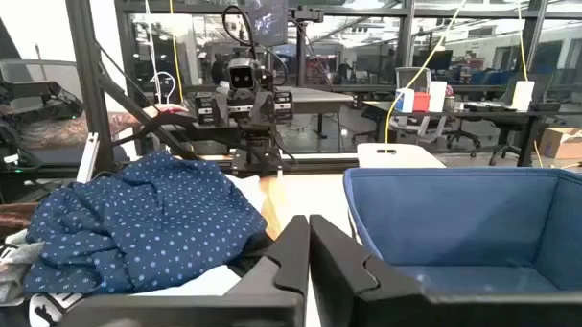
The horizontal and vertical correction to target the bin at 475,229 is 10 in right and 6 in down.
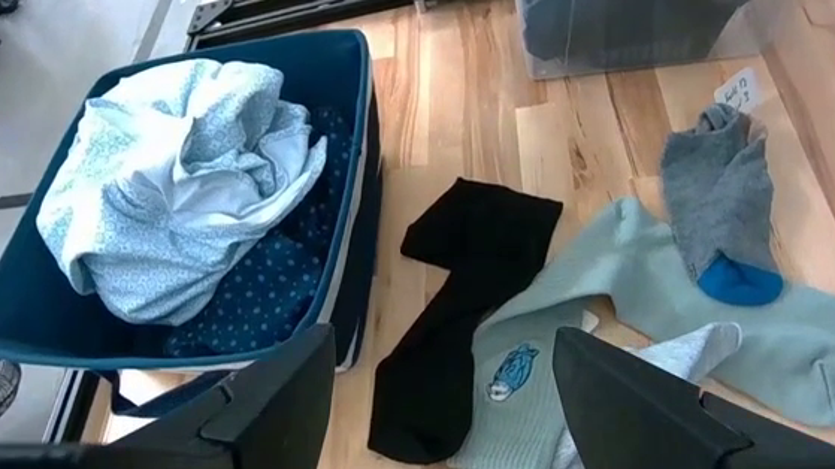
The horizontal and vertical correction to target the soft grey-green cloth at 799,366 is 10 in right and 4 in down.
